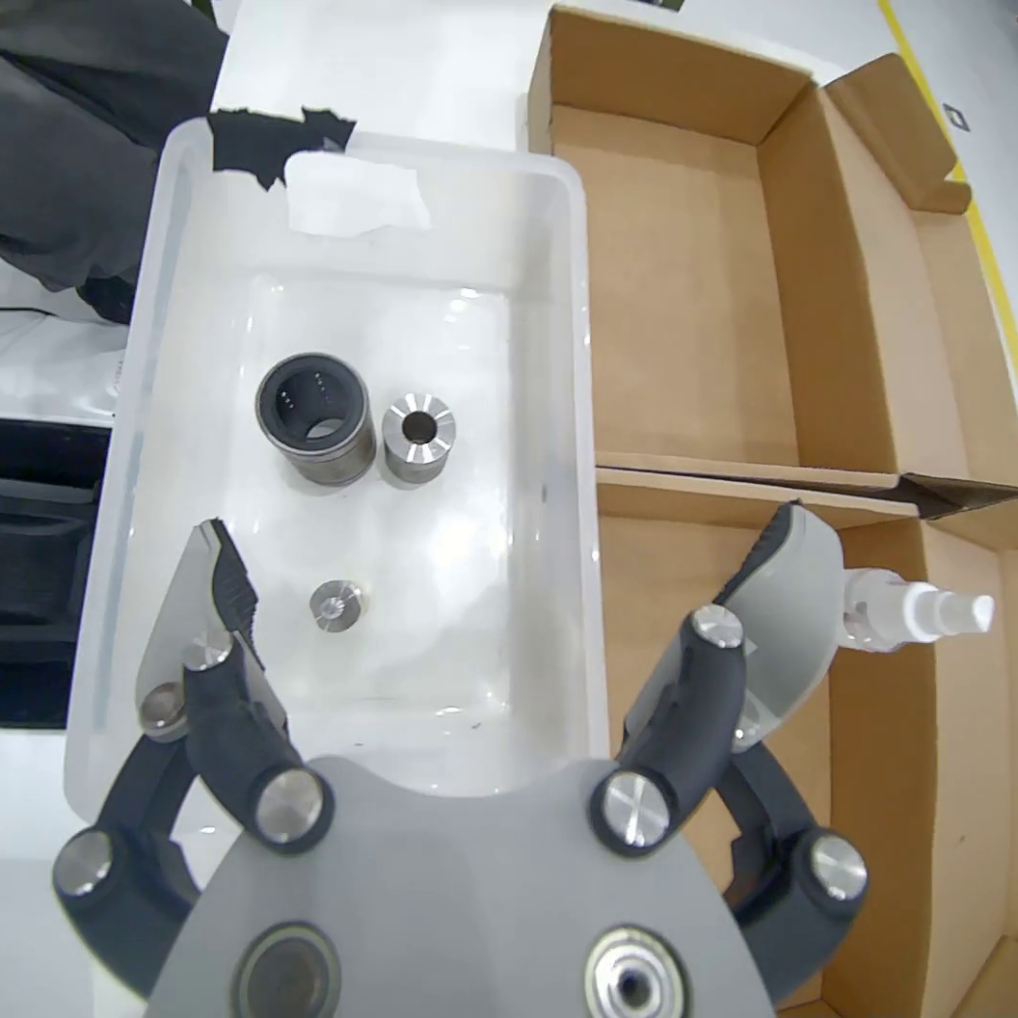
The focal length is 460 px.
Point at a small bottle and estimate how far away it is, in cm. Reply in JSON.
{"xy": [887, 609], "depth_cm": 19.5}
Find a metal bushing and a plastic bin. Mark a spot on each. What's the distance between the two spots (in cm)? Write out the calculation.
Metal bushing: at (312, 404), depth ≈ 25.6 cm
Plastic bin: at (467, 680), depth ≈ 27.0 cm
Gap across the image ≈ 18.1 cm
Depth gap = 27.0 − 25.6 = 1.4 cm
Distance = √(gap across the image² + depth gap²) = √(18.1² + 1.4²) = 18.2 cm
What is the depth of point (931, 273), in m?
0.407
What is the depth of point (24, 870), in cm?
39.4
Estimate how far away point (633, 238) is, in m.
0.341
